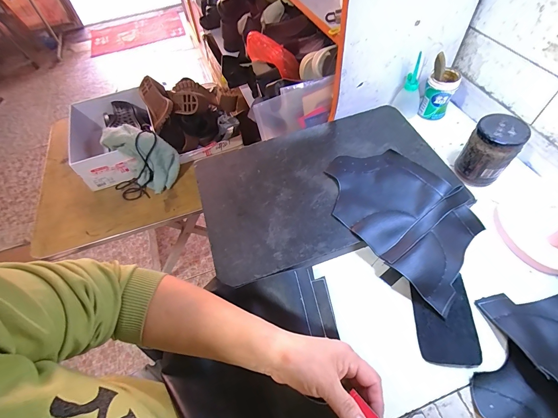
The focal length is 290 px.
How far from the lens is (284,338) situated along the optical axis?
11.70 inches

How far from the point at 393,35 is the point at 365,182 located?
24.6cm

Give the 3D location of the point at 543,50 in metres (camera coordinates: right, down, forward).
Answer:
(0.390, -0.234, 0.433)

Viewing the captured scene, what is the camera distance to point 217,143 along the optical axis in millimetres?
882

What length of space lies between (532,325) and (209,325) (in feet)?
1.246

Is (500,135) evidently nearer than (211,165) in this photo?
Yes

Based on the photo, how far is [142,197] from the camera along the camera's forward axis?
82.1cm

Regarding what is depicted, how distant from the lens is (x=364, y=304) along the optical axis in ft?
1.678

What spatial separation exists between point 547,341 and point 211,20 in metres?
1.421

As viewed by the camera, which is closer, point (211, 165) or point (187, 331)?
point (187, 331)

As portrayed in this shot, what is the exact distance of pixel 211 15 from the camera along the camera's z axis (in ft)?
3.932

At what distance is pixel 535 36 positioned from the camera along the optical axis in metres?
0.436

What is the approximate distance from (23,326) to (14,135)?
2.461 m

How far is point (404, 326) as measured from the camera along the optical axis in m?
0.486

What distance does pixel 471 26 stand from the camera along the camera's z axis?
52.0cm

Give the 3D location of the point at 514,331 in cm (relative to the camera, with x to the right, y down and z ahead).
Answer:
(27.9, 14.5, 34.8)

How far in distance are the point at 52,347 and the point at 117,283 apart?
0.276 ft

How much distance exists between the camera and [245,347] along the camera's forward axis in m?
0.299

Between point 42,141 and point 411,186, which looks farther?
point 42,141

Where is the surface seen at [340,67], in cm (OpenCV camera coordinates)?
(10.3, -23.8, 49.2)

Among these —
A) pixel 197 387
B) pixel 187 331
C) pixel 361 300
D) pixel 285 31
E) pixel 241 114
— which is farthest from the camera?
pixel 241 114

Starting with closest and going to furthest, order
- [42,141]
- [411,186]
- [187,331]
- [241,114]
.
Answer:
[187,331] → [411,186] → [241,114] → [42,141]

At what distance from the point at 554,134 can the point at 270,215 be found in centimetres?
46.0
